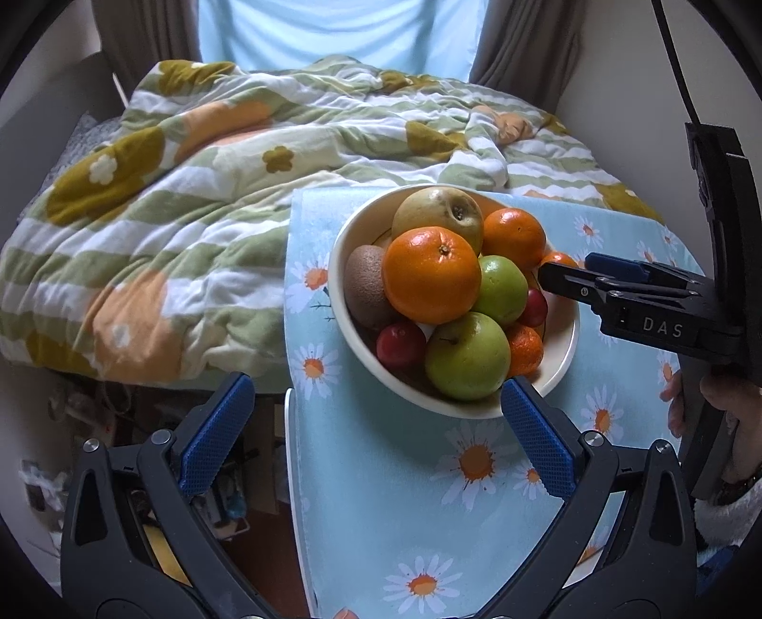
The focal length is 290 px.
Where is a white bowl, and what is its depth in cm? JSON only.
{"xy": [369, 224], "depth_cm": 23.0}
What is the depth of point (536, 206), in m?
0.31
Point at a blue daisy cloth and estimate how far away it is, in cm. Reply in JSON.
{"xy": [419, 510], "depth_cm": 14.8}
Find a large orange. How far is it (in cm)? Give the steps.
Pixel: (429, 267)
Endpoints: (423, 227), (440, 324)
Size in the image = sqrt((440 - 423)^2 + (324 - 227)^2) = 98 px
Real size: about 5.3 cm
Depth = focal length * real size / size in the image = 290 * 5.3 / 98 = 15.7 cm
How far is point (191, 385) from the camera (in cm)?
43.2
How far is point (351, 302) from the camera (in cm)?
18.2
